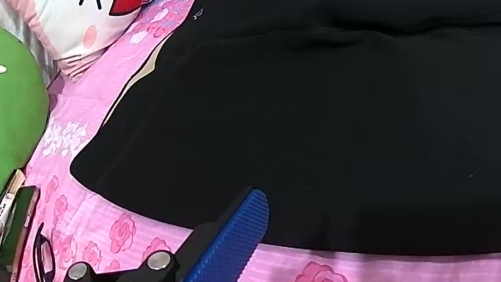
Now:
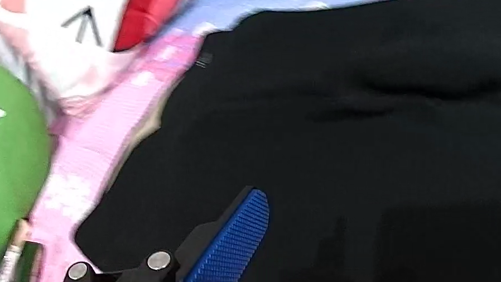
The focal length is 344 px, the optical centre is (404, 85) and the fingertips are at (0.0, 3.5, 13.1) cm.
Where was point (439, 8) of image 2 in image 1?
out of view
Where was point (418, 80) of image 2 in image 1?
[377, 18]
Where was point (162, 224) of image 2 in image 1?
[153, 147]
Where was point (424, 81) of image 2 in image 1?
[382, 19]
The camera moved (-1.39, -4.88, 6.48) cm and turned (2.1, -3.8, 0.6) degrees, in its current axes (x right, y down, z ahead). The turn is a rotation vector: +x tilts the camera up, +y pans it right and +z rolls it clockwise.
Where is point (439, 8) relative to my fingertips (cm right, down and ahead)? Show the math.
In image 1: out of view, so can't triangulate
Depth by eye ≈ 33.0 cm
Right of the camera ≈ 3.4 cm
Down from the camera ≈ -7.6 cm
Offset = (right, down, depth) - fingertips = (3.4, -7.6, 33.0) - (0.0, 3.5, 13.1) = (3.4, -11.1, 19.9) cm
Would the fingertips close on that exact spot? no
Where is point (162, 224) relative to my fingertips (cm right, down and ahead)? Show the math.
In image 1: (153, 147)
Lens distortion: too large to triangulate
Depth by eye ≈ 21.1 cm
Right of the camera ≈ -19.7 cm
Down from the camera ≈ 11.3 cm
Offset = (right, down, depth) - fingertips = (-19.7, 11.3, 21.1) - (0.0, 3.5, 13.1) = (-19.7, 7.8, 8.0) cm
Would the fingertips close on that exact spot? no
